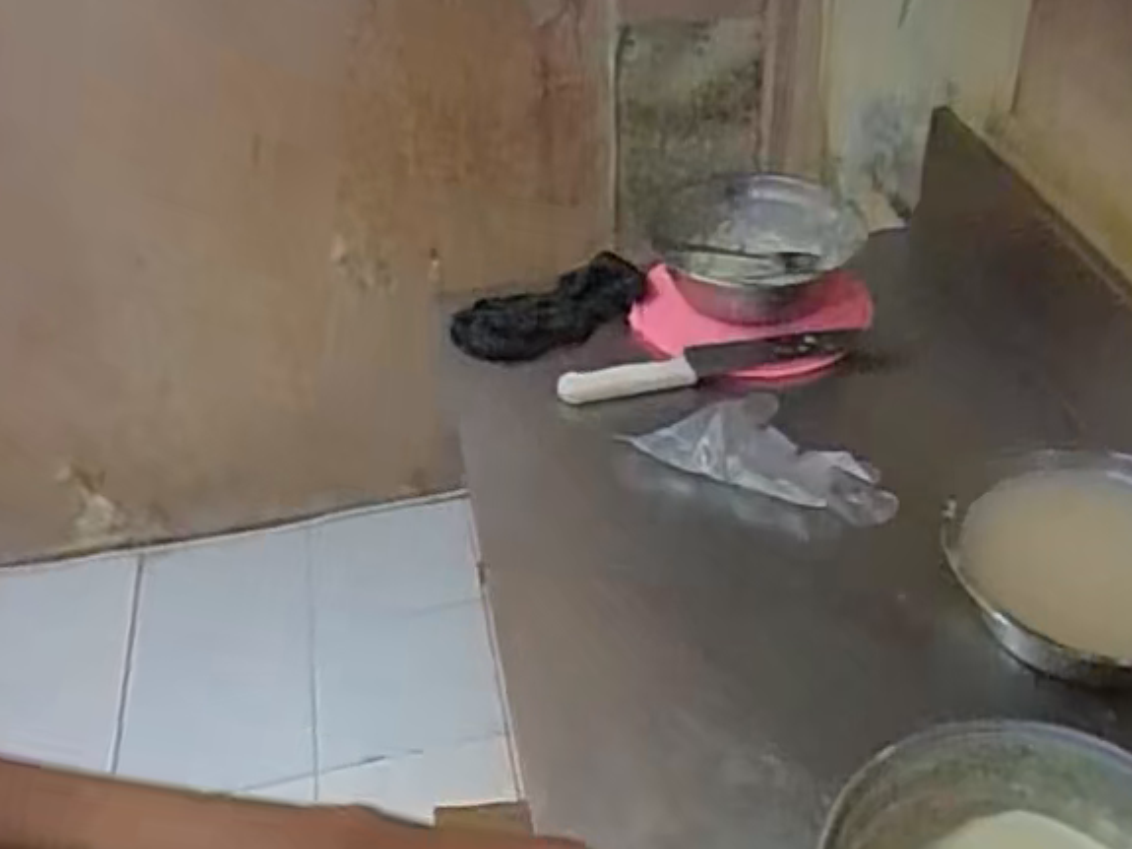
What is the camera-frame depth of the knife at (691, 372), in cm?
114.4
